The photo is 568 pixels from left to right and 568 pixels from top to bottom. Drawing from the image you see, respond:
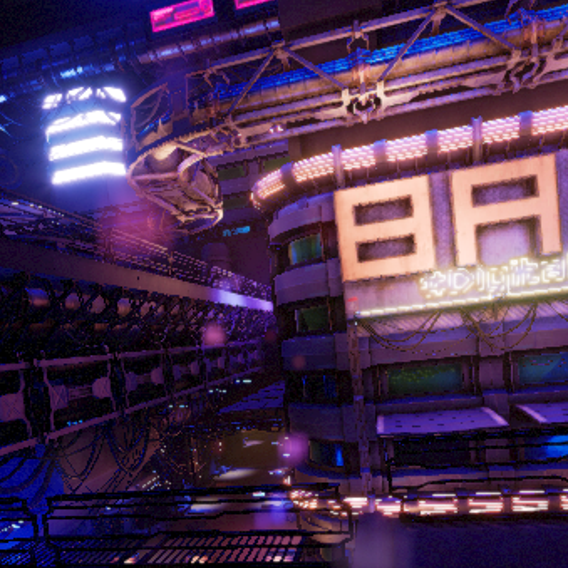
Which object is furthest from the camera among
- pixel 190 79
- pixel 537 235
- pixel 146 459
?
pixel 190 79

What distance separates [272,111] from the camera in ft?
63.2

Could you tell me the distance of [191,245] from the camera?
51893 mm

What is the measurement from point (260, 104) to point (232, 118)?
1.05m

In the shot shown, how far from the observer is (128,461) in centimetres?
2606

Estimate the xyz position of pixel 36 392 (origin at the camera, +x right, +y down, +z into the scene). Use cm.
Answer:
(-783, 346, 1606)

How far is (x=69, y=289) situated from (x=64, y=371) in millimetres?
3959

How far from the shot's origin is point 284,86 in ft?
63.1

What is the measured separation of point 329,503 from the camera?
2115 centimetres

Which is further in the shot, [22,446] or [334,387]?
[334,387]

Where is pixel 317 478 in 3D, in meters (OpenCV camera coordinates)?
(1.46, 8.55, 22.39)

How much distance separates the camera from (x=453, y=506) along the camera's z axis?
2000 centimetres

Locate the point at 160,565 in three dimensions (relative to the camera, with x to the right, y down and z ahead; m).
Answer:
(-1.96, 4.45, 7.71)

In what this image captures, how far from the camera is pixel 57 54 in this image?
56.6 m

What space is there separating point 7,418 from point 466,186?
54.8 ft

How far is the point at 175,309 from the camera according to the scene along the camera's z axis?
81.0ft

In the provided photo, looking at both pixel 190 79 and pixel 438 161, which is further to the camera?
pixel 190 79

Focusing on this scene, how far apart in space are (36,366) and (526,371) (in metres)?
18.0

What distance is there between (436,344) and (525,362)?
3.55 metres

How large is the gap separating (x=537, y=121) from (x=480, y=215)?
389 centimetres

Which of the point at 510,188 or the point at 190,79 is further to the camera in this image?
the point at 190,79

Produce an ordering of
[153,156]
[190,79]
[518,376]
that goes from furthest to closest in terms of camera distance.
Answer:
[190,79]
[153,156]
[518,376]

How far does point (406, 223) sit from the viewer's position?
2043 centimetres
